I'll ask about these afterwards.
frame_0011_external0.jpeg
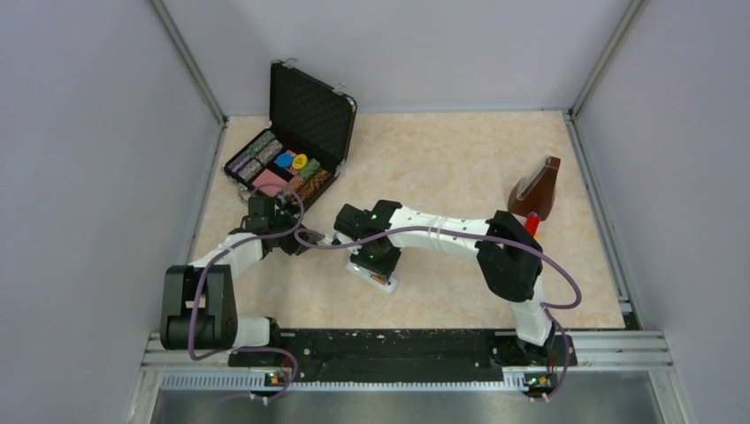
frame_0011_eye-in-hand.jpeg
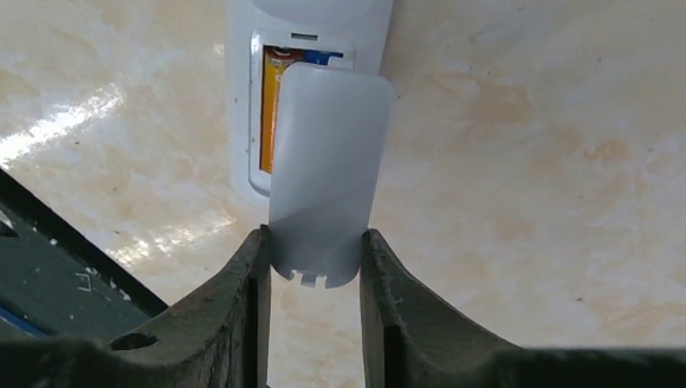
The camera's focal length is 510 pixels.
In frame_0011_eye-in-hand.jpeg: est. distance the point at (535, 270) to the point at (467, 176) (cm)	7.2
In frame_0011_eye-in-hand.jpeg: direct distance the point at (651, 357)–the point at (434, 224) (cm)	17.9
